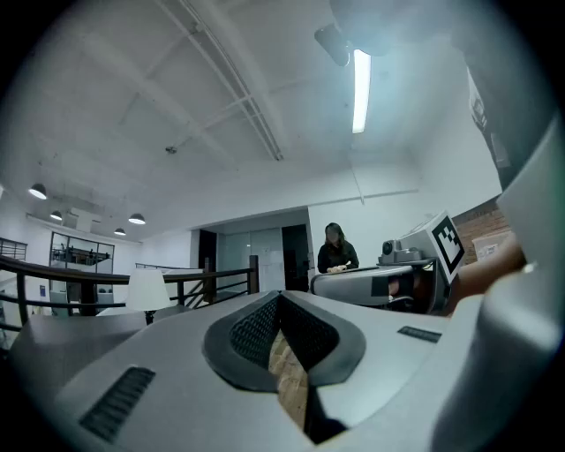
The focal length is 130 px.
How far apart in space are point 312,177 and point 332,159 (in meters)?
0.620

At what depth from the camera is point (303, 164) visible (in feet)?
9.041

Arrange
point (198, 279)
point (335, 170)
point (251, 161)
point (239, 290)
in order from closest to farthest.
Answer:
point (198, 279), point (335, 170), point (251, 161), point (239, 290)

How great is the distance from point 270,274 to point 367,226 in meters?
3.456

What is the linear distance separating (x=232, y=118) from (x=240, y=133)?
0.375 m

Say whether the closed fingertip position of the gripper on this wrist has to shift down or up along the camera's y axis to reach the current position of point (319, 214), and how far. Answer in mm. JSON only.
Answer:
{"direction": "up", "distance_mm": 276}

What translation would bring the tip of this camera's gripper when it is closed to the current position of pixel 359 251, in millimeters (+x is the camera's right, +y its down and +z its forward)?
(1372, 395, 2010)

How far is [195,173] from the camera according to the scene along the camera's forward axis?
3327mm

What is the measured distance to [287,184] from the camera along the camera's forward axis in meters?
2.756

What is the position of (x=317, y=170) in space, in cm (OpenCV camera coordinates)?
(76.0, -115.4, 262.5)

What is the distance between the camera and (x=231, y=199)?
3.116 meters

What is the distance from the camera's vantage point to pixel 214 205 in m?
3.253

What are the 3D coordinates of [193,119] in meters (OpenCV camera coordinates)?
(-1.635, -1.993, 1.830)

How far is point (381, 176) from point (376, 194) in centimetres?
44.5

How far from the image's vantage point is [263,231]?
488.8cm

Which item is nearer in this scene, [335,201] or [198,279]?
[198,279]

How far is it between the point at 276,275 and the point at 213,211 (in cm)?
288.8

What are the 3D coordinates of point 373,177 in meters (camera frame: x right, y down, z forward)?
(1.826, -0.962, 2.229)

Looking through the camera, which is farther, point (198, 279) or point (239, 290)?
point (239, 290)

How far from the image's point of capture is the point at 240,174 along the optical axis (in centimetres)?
320.8

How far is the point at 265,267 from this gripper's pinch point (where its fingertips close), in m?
4.716

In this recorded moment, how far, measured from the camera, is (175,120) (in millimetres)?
1696

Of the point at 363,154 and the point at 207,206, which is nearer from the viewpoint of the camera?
the point at 363,154

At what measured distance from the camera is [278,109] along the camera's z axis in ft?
6.044

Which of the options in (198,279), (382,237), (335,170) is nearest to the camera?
(198,279)

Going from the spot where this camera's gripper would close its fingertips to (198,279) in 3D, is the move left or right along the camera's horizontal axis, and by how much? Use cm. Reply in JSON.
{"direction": "left", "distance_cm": 100.7}

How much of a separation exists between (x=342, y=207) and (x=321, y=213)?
419 mm
